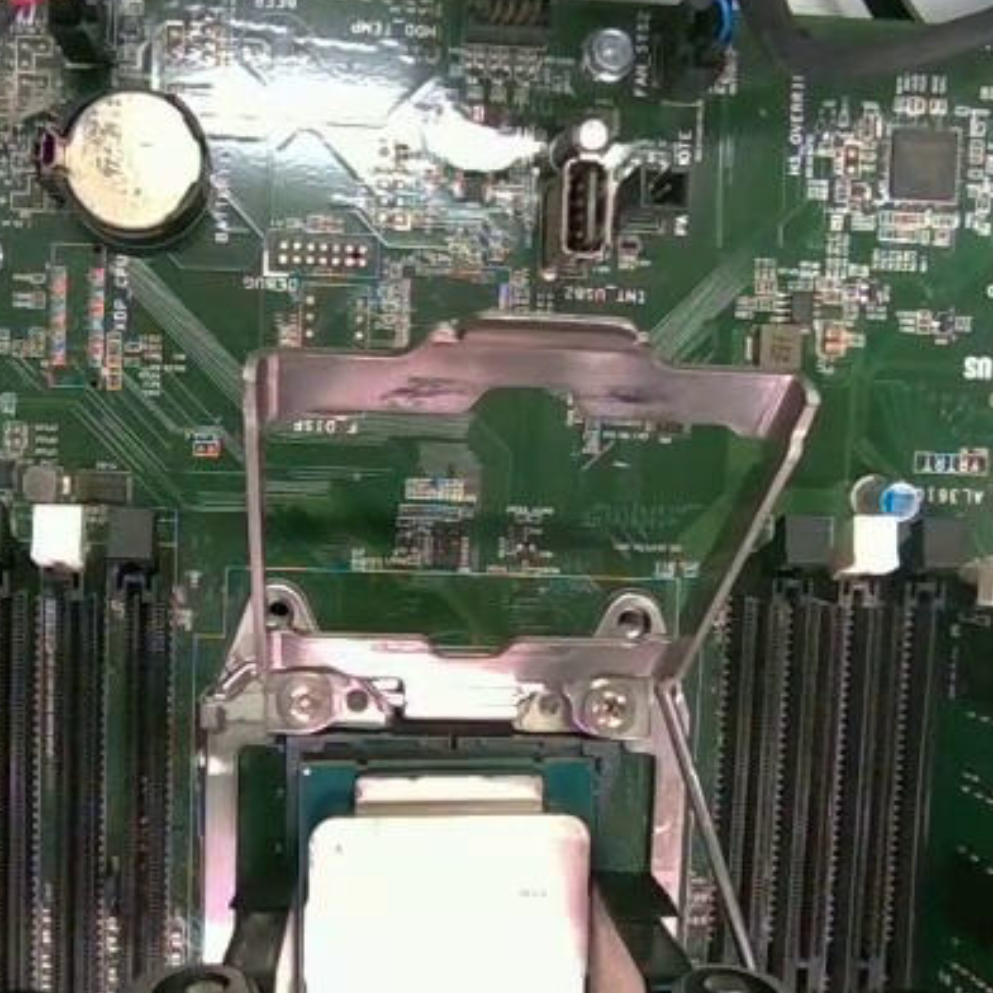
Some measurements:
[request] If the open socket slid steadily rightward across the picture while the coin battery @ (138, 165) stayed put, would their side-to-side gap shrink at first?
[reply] No
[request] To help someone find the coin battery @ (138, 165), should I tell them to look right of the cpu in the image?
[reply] No
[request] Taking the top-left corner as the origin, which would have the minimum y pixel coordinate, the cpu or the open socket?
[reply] The open socket
